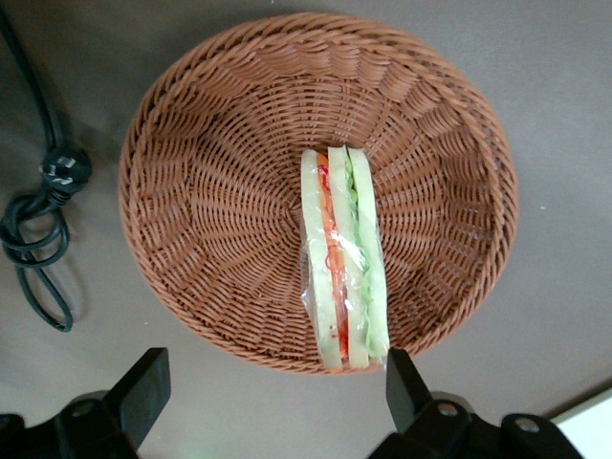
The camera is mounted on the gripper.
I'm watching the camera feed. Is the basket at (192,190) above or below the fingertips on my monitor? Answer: above
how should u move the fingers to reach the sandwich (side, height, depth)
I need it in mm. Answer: right: 35, up: 22 and forward: 88
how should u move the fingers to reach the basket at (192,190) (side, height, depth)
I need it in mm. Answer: left: 86, up: 63 and forward: 168
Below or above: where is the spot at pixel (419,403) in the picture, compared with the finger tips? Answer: below
